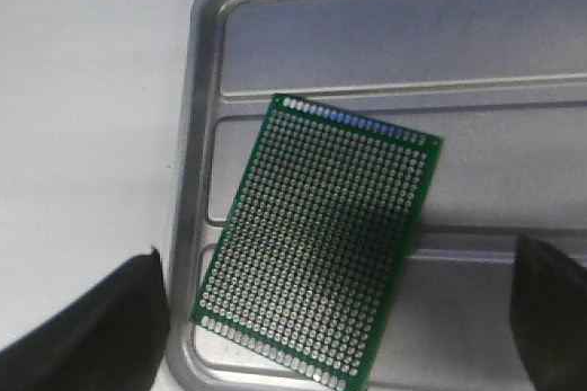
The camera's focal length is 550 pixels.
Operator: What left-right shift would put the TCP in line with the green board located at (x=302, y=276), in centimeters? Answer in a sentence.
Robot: Laterally, the green board located at (x=302, y=276) lies away from the gripper tips by 1.1 centimeters to the left.
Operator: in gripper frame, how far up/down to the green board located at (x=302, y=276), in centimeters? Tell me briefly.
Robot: Move 3.3 centimeters down.
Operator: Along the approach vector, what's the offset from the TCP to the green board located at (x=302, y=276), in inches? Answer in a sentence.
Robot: Along the gripper's pointing direction, the green board located at (x=302, y=276) lies ahead of the fingertips by 2.0 inches.
